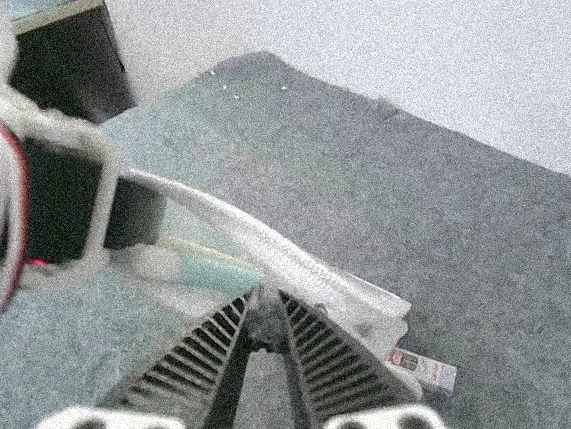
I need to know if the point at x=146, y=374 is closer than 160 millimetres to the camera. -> yes
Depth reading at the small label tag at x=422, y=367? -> about 288 millimetres
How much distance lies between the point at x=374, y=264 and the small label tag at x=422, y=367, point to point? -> about 106 millimetres
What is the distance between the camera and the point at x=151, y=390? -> about 84 millimetres
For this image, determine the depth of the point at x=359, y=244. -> about 386 millimetres
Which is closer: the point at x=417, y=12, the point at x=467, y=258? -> the point at x=467, y=258
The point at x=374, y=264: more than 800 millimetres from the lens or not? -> no
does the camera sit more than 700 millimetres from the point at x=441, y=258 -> no
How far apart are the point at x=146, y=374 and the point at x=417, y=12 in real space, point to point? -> about 466 millimetres
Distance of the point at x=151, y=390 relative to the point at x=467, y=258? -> about 338 millimetres
